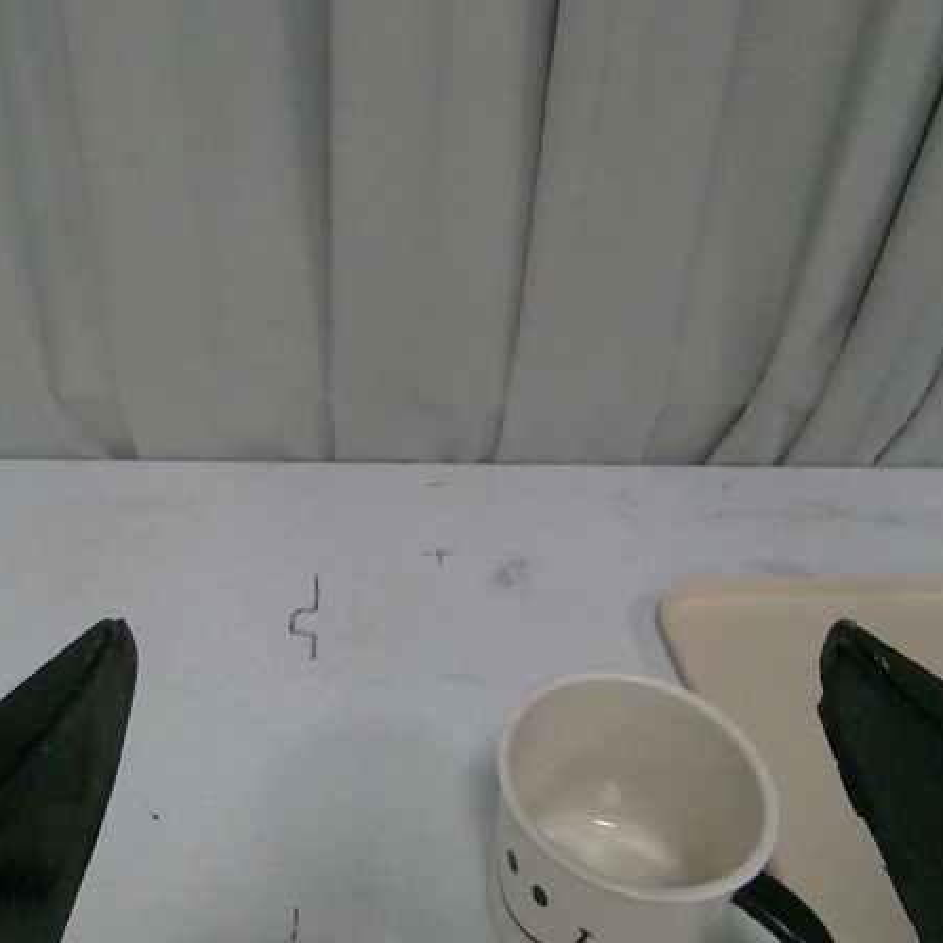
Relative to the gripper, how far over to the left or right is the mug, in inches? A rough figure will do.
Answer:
right: 4 inches
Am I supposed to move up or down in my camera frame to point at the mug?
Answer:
down
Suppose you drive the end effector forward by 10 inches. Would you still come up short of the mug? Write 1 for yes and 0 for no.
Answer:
0
